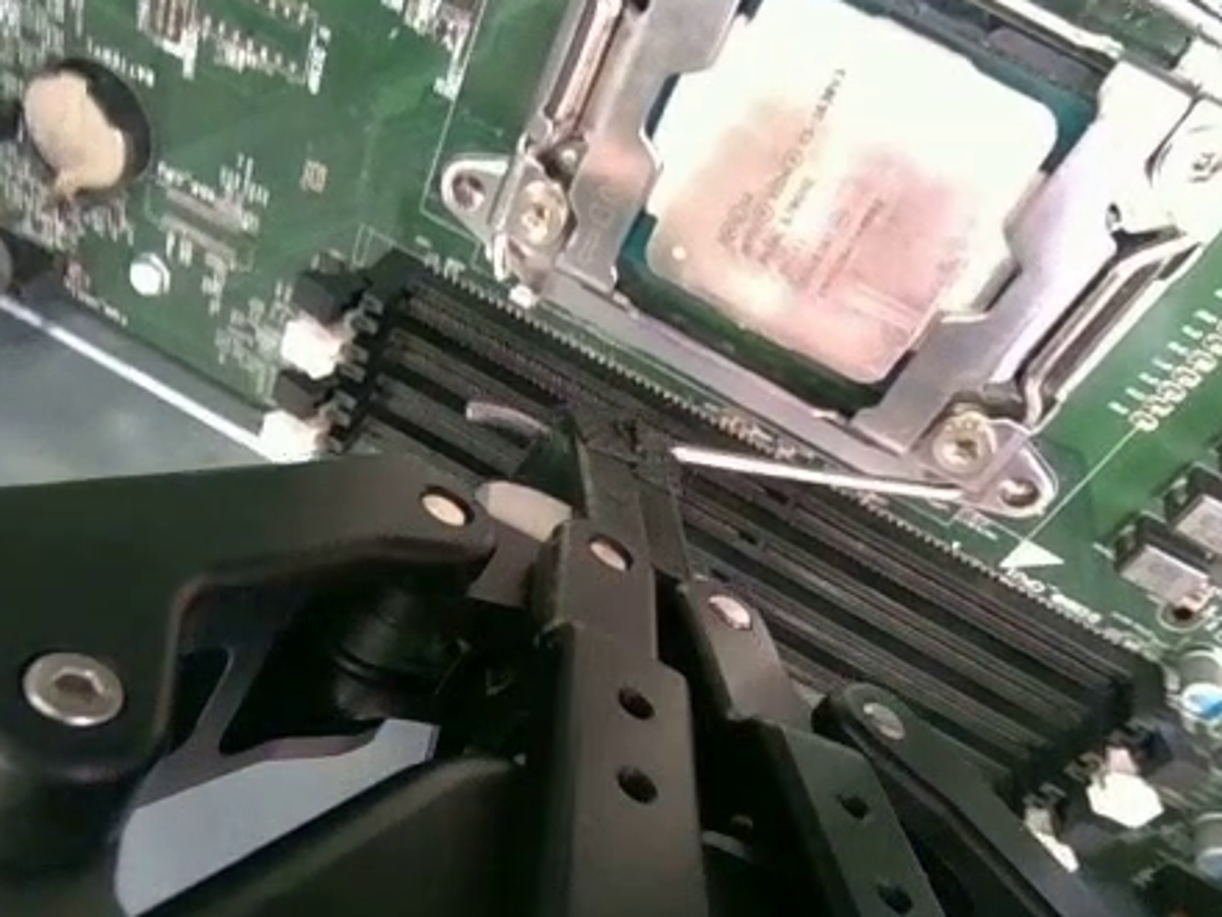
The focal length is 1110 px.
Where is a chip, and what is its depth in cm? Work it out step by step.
Location: (848, 168)
Endpoints: (671, 100), (1006, 268)
Apparent span = √((1006 − 671)² + (268 − 100)²) = 375 px
Actual span ≈ 4.8 cm
Distance from the camera = focal length × actual span / apparent span = 1110 × 4.8 / 375 = 14.2 cm
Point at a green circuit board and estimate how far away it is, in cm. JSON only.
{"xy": [323, 34], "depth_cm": 16.1}
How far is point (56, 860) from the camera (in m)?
0.069
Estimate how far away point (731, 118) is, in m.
0.139
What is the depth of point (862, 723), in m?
0.115
